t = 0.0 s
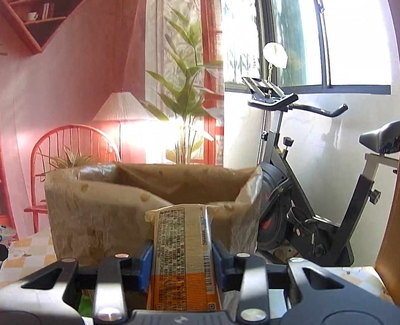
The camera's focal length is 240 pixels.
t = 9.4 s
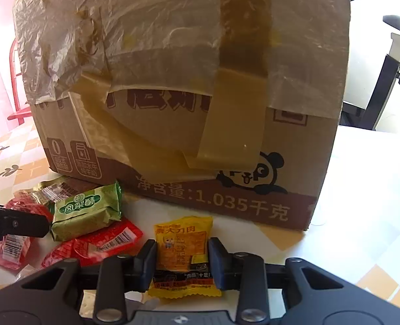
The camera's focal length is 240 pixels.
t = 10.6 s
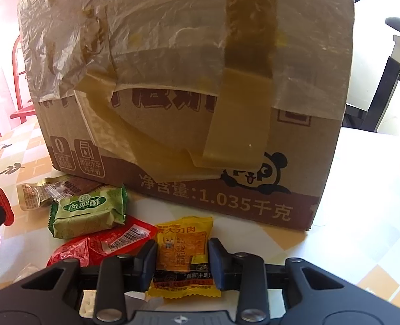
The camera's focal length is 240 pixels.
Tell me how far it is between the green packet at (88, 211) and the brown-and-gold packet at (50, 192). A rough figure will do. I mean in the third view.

About 77 mm.

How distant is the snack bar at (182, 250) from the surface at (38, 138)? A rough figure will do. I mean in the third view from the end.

roughly 1000 mm

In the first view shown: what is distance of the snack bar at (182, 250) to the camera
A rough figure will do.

122 mm or so.

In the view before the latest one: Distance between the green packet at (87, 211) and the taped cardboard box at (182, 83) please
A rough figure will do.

Just about 125 mm.

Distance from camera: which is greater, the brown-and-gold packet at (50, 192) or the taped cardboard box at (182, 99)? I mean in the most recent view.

The farther one is the brown-and-gold packet.

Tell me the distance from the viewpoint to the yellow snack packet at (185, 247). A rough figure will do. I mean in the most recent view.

That's 135 mm.

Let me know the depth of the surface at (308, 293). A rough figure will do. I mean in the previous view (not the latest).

Depth: 61 mm.

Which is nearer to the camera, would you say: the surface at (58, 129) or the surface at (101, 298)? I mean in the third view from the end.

Pretty sure it's the surface at (101, 298).

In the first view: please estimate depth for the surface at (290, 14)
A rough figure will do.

Estimated at 1548 mm.

